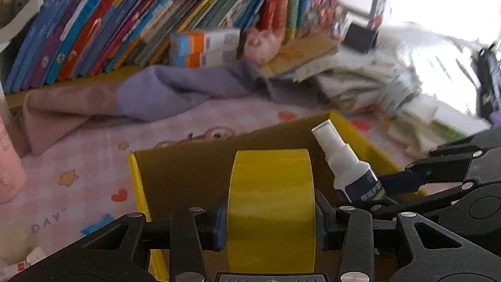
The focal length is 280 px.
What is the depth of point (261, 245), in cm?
11.3
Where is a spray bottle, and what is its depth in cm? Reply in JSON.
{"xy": [348, 166], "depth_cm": 20.1}
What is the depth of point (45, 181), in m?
0.32
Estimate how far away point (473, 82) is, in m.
1.30
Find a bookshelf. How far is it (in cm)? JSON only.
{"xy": [152, 30], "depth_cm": 54.5}
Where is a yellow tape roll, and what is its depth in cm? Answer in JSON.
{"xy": [272, 208], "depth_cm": 11.4}
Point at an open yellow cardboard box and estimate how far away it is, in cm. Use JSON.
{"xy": [138, 189], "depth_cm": 20.4}
